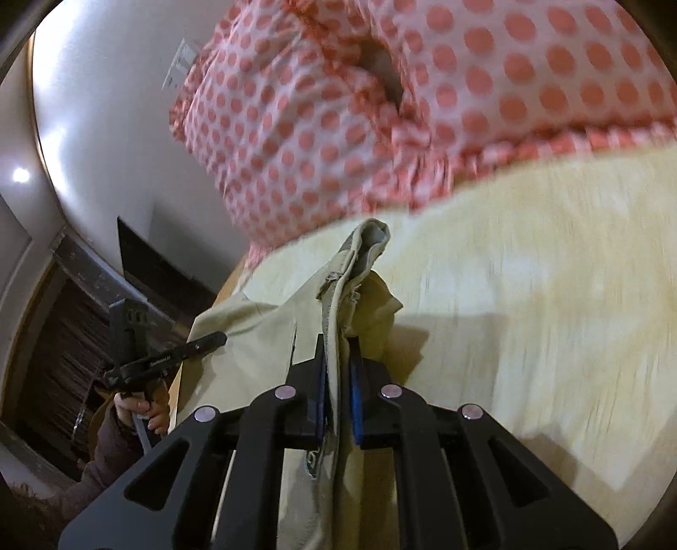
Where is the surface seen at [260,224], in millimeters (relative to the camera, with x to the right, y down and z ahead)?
(-152, -99, 487)

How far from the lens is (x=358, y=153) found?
1.018 ft

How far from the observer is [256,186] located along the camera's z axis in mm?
425

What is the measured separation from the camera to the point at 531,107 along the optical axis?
0.144m

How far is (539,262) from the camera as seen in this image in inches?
5.05

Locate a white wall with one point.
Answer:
(106,105)

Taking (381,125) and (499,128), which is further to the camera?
(381,125)

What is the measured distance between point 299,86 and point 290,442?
14.61 inches

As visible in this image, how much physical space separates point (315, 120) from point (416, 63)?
158mm

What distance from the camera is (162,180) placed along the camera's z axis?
723 mm

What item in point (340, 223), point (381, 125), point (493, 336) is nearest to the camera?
point (493, 336)

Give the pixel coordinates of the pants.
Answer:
[351,270]

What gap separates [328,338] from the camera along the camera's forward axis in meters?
0.101

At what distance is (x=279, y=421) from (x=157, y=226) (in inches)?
51.06

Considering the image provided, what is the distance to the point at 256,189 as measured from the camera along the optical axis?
16.91 inches

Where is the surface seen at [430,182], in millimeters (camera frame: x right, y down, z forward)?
(98, -99, 254)

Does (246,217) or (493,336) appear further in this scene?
(246,217)

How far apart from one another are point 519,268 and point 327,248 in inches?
10.04

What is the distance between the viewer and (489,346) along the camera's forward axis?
0.125 meters
